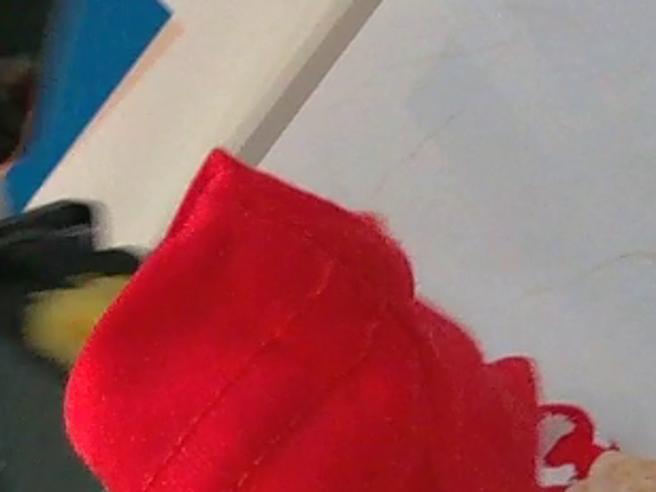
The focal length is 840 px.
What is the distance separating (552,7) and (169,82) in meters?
0.34

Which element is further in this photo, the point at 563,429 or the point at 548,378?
the point at 548,378

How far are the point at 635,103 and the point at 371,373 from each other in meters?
0.47

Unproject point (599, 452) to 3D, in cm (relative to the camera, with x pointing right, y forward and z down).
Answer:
(11.3, 35.0, 8.7)

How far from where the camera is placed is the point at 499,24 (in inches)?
25.50

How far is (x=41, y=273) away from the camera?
170 mm

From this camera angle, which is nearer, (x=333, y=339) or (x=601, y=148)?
(x=333, y=339)

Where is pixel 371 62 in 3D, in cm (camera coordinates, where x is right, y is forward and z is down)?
(3.7, 74.4, -15.7)

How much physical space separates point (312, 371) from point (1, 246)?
11.9cm

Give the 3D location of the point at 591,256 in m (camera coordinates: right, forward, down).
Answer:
(0.139, 0.455, 0.007)

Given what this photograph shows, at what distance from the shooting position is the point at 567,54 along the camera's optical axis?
57.2 cm

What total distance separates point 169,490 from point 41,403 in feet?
0.25

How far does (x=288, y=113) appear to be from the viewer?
0.80 m

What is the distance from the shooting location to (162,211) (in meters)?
0.80

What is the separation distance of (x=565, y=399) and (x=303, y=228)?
357mm

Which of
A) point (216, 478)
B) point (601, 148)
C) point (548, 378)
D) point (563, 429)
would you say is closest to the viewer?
point (216, 478)

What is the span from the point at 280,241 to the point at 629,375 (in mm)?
353

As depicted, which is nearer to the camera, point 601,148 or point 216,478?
point 216,478

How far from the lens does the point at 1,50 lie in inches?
6.27

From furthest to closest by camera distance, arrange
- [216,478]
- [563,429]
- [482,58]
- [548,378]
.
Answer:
[482,58] > [548,378] > [563,429] > [216,478]

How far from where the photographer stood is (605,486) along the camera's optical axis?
1.096 feet

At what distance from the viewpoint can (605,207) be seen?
1.542ft

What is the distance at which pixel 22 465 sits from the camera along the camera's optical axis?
0.484ft
